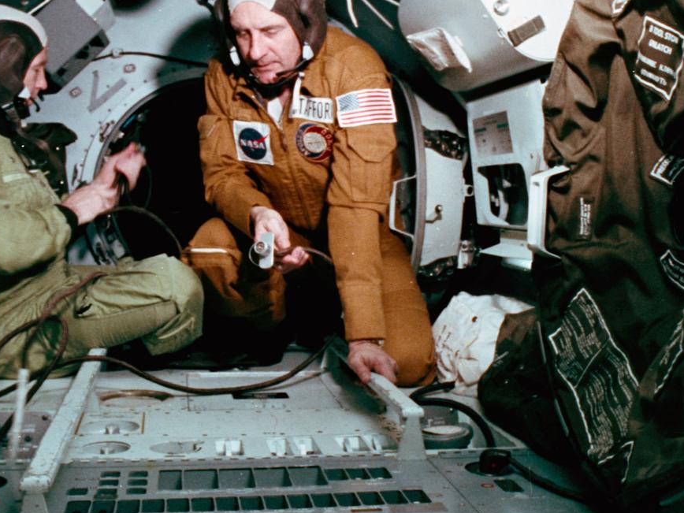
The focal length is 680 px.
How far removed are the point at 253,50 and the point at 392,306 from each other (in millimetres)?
1400

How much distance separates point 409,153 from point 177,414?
6.27 ft

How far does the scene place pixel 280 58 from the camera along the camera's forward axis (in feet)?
10.3

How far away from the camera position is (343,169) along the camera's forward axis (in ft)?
10.6

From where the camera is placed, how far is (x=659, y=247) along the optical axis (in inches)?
66.5

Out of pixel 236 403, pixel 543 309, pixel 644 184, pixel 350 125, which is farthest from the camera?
pixel 350 125

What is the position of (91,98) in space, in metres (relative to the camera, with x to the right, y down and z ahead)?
(-1.32, -0.84, 3.51)

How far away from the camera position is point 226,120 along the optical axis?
11.3ft

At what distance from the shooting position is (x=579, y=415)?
6.23 ft

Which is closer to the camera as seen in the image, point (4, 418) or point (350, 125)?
point (4, 418)

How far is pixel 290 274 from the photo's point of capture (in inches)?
147

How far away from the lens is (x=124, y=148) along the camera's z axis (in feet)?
11.8

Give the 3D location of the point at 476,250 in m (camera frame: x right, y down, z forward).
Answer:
(0.70, -0.04, 3.58)

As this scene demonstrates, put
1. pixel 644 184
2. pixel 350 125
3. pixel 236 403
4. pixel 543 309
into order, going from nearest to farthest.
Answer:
1. pixel 644 184
2. pixel 543 309
3. pixel 236 403
4. pixel 350 125

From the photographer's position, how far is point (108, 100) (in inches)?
140

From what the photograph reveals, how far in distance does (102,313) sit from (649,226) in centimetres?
223

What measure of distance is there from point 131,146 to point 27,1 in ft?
2.65

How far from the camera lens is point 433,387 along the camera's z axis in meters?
2.73

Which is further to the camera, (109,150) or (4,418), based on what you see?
(109,150)

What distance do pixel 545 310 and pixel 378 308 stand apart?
3.01ft

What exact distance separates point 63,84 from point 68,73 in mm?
91

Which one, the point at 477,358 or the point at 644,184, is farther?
the point at 477,358

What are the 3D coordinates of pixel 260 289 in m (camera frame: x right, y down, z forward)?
(-0.42, 0.16, 3.54)
